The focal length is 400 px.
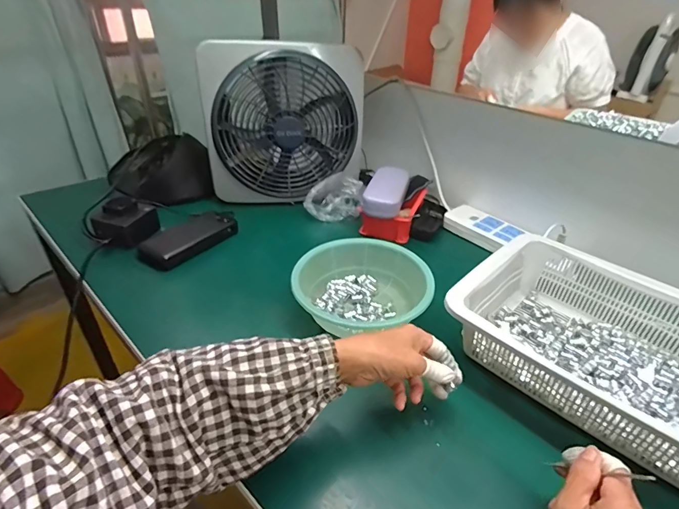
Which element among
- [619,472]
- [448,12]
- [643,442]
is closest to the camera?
[619,472]

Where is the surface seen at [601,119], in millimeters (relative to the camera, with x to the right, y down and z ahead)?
(679, -349, 1004)

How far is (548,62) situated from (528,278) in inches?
39.11

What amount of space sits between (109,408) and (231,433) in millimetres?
92

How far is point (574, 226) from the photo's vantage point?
803mm

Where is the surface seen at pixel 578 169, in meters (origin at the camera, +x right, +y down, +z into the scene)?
(0.476, -0.168, 0.774)

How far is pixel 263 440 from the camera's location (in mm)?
331

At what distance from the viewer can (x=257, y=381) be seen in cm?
32.2

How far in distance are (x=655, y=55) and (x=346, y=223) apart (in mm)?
2066

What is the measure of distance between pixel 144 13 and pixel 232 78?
4.067 ft

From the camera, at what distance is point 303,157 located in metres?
0.800

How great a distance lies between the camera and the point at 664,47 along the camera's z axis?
1.850 m

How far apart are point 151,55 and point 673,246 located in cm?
186.2

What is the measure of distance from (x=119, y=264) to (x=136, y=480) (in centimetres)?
46.5

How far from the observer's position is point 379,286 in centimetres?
62.0

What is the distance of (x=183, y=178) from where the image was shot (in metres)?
0.857

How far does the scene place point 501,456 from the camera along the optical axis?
416mm

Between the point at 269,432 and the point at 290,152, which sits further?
the point at 290,152

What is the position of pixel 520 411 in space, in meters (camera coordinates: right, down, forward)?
(0.206, 0.178, 0.444)

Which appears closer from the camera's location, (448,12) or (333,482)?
(333,482)

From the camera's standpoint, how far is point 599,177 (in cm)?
75.6

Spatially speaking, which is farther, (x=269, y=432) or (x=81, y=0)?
(x=81, y=0)

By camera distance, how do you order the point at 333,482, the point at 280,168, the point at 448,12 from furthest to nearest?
the point at 448,12
the point at 280,168
the point at 333,482
